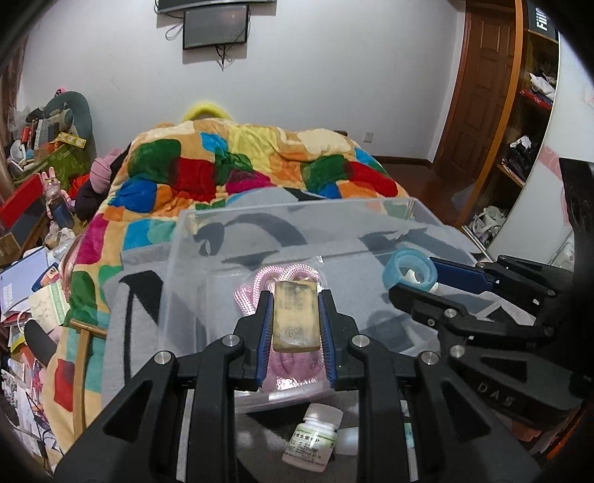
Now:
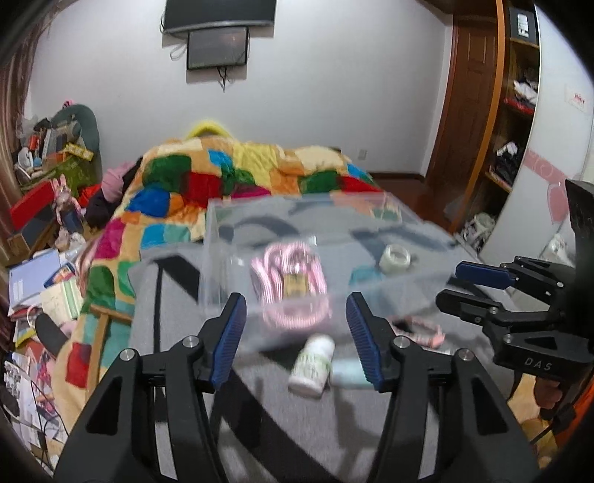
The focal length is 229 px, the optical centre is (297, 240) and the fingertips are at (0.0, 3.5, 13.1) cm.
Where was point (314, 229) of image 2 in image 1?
[319, 229]
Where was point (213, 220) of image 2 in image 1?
[183, 232]
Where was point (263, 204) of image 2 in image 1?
[260, 198]
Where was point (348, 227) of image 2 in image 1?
[360, 231]
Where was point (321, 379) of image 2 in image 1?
[324, 460]
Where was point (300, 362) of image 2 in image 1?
[298, 440]
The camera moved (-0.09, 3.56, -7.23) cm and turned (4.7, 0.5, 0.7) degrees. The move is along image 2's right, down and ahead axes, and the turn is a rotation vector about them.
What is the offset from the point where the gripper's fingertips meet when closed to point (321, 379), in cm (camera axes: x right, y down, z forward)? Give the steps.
Match in image 1: (324, 460)
Lens distortion: too large to triangulate
Depth ≈ 15.1 cm
Right of the camera ≈ 1.9 cm
Down from the camera ≈ 10.7 cm
Offset = (right, down, depth) - fingertips = (1.9, 10.7, 15.1) - (0.0, 3.5, 13.1) = (1.9, 7.2, 2.0) cm
Would closing now pinch that exact spot? no
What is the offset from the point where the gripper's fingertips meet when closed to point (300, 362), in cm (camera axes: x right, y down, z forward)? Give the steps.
Match in image 1: (298, 440)
Lens distortion: too large to triangulate
Depth ≈ 16.4 cm
Right of the camera ≈ 0.2 cm
Down from the camera ≈ 9.7 cm
Offset = (right, down, depth) - fingertips = (0.2, 9.7, 16.4) - (0.0, 3.5, 13.1) = (0.2, 6.2, 3.3) cm
Would closing now pinch that exact spot? no
